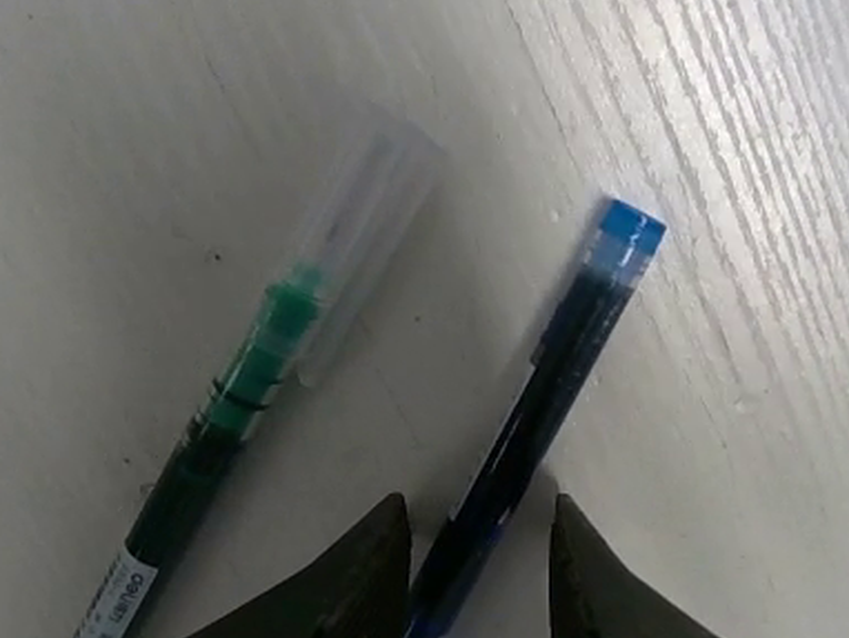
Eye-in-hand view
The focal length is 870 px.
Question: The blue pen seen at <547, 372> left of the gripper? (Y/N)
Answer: N

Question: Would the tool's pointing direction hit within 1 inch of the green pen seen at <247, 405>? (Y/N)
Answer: N

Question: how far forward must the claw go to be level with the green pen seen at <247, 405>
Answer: 0.2 inches

